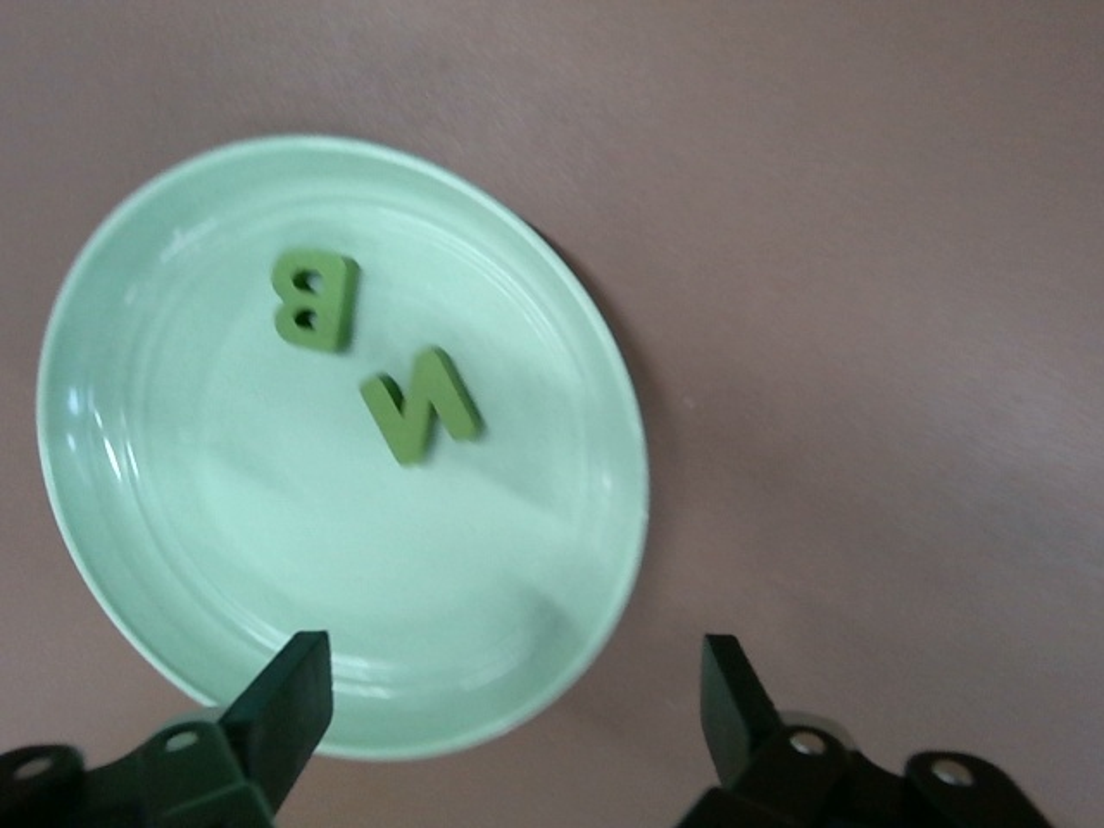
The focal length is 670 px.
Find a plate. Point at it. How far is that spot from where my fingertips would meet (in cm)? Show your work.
Where the fingertips would meet: at (515, 674), depth: about 16.4 cm
Plate: at (623, 449), depth: about 19.5 cm
Forward = object depth - fingertip depth = 19.5 - 16.4 = 3.1 cm
Right of the fingertips: about 3.0 cm
Down from the fingertips: about -5.4 cm
Total distance = sqrt(forward^2 + right^2 + down^2) = sqrt(3.1^2 + 3.0^2 + (-5.4)^2) = 6.9 cm
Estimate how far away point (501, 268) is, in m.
0.202
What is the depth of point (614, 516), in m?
0.203
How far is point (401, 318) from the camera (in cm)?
21.5
